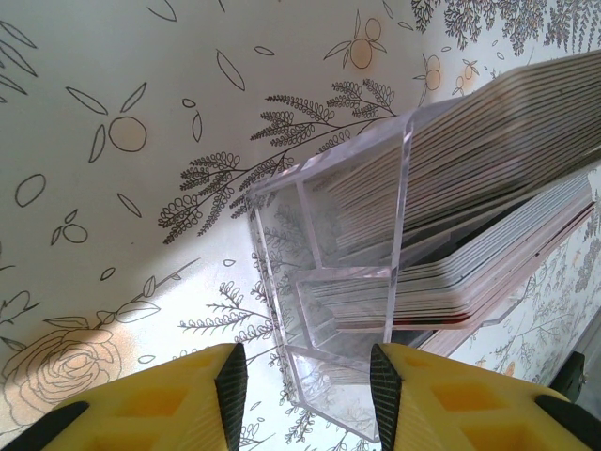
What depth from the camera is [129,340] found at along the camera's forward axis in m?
0.105

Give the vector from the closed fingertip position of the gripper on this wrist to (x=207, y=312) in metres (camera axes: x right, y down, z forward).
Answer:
(-0.033, -0.006, 0.025)

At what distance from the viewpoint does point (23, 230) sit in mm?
85

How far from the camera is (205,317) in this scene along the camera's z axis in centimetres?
11.9

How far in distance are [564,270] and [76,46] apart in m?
0.408

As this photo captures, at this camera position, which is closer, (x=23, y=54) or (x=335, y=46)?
(x=23, y=54)

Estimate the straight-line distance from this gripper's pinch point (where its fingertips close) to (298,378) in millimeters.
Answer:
61

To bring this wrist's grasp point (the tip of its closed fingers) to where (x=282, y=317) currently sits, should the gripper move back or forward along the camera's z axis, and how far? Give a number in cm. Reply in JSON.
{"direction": "forward", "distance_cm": 4.3}

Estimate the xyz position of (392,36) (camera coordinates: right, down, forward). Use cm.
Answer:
(3.6, -7.6, 14.6)

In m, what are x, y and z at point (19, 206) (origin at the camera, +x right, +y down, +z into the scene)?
(-0.065, -0.005, 0.083)

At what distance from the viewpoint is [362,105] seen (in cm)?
14.3

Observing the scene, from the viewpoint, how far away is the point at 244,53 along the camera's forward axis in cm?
10.9

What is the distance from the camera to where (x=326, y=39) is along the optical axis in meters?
0.126

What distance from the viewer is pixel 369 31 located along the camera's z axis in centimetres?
13.7

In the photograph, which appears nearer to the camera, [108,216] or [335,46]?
[108,216]

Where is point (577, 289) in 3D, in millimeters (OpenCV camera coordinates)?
(296, 69, 390)

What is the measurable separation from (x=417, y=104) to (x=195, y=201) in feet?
0.360

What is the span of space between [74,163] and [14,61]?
0.024 m

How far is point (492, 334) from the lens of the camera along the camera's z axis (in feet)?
0.881

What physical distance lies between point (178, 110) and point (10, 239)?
0.168 ft

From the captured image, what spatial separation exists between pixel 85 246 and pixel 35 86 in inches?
1.52

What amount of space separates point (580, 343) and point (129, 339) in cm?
53.0

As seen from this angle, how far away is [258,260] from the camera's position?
0.127m

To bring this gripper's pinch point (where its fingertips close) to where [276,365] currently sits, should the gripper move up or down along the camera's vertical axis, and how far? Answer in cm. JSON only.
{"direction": "down", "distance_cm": 2.0}
